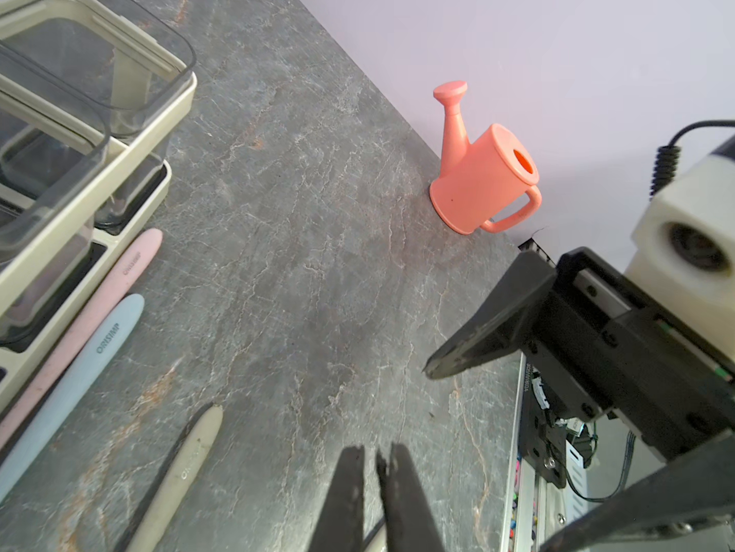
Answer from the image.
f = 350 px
distance from camera to the spot at column 517, row 292? Roughly is fine.
Answer:
about 16 centimetres
distance from camera to the spot at column 611, row 9? Roughly is fine.
Answer:
about 47 centimetres
distance from camera to the spot at column 575, row 539? Roughly is fine.
Answer:
about 13 centimetres
distance from camera to the spot at column 295, row 166? Roughly is fine.
Answer:
about 37 centimetres
distance from camera to the spot at column 151, row 454? Roughly is fine.
Answer:
about 20 centimetres
distance from camera to the spot at column 67, row 192? Roughly is fine.
Answer:
about 14 centimetres
distance from camera to the spot at column 337, row 83? Roughly is fine.
Answer:
about 50 centimetres
